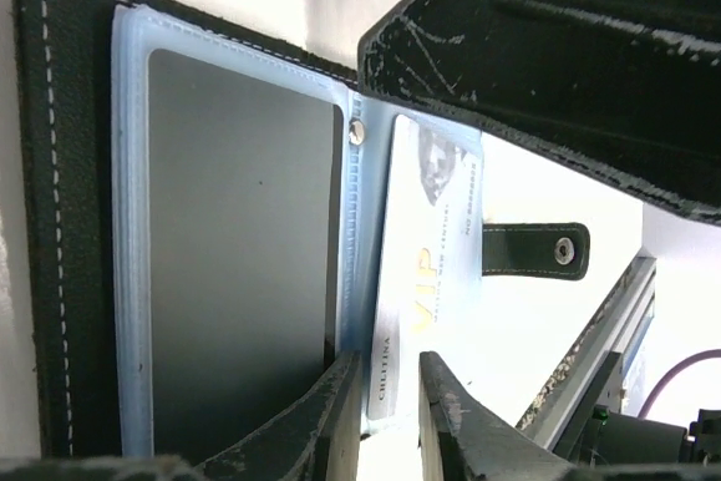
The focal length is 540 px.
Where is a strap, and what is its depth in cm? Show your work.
Pixel: (527, 249)
Edges: (483, 251), (588, 251)
Size in the image = 588 - 483 = 105 px
True size ≈ 3.8 cm
Distance = focal length × true size / size in the image = 540 × 3.8 / 105 = 19.5 cm
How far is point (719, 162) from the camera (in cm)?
8.6
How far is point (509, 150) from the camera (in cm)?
23.5
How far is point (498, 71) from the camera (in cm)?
10.1
